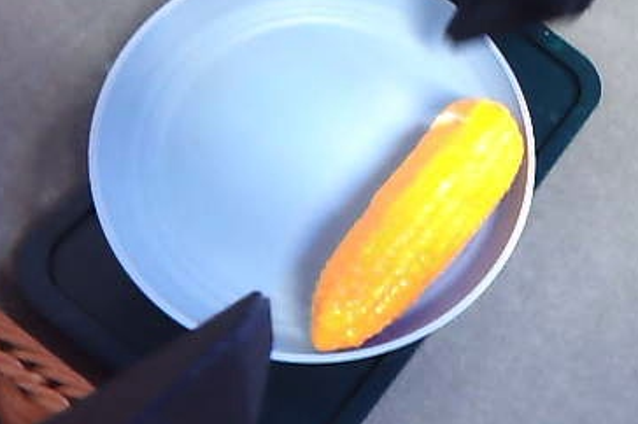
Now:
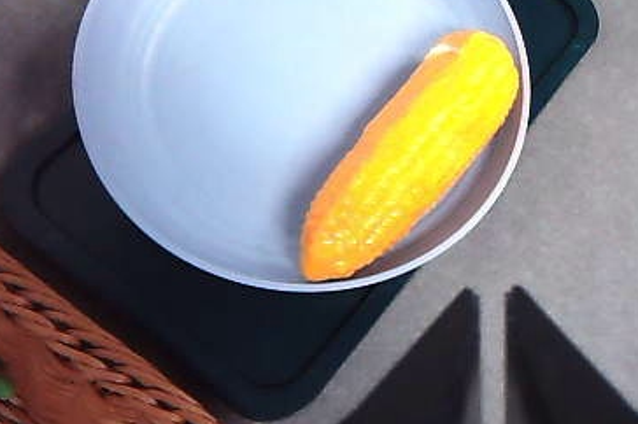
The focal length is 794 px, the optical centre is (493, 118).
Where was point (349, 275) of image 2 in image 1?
[359, 345]
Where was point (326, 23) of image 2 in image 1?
[335, 94]
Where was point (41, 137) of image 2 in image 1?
[56, 212]
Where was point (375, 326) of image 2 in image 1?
[385, 396]
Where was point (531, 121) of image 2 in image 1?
[537, 185]
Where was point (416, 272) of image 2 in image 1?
[425, 340]
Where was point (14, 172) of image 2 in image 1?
[31, 248]
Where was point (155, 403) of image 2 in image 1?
out of view
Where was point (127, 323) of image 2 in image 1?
hidden
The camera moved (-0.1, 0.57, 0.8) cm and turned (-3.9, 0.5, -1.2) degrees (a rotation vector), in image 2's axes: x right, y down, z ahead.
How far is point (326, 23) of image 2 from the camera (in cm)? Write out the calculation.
Match in image 1: (335, 94)
Lens distortion: small
Without the rotation = (335, 94) rotated by (3.9, -0.5, 1.2) degrees = (328, 36)
Parallax in y = 36 − 23 = 13 px
Pixels from centre = 36 − 118 = -82 px
Depth = (focal length × move down − pixels from centre × move ahead) ÷ parallax = (794 × 0.57 − (-82) × 0.8) ÷ 13 = (452.58 − (-65.6)) ÷ 13 = 518.18 ÷ 13 = 39.9 cm
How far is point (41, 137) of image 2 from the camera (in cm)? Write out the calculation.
Match in image 1: (56, 212)
Lens distortion: small
Without the rotation = (56, 212) rotated by (3.9, -0.5, 1.2) degrees = (48, 149)
Parallax in y = 149 − 137 = 12 px
Pixels from centre = 149 − 118 = 31 px
Depth = (focal length × move down − pixels from centre × move ahead) ÷ parallax = (794 × 0.57 − 31 × 0.8) ÷ 12 = (452.58 − 24.8) ÷ 12 = 427.78 ÷ 12 = 35.6 cm
